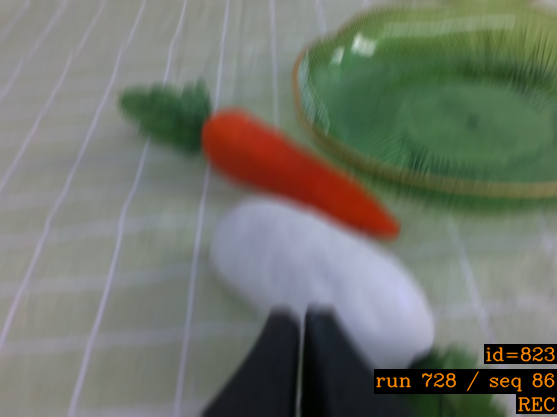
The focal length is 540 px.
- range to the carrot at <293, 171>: 316 millimetres.
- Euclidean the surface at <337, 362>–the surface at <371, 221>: 209 millimetres.
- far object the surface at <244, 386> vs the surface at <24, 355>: The surface at <24, 355>.
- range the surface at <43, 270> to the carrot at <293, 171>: 154 millimetres.
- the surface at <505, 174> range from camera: 334 millimetres.
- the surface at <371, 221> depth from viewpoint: 294 millimetres.
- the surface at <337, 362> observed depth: 90 millimetres.
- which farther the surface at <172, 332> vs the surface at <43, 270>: The surface at <43, 270>.
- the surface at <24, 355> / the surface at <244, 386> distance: 225 millimetres.
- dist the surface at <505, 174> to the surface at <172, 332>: 220 millimetres.
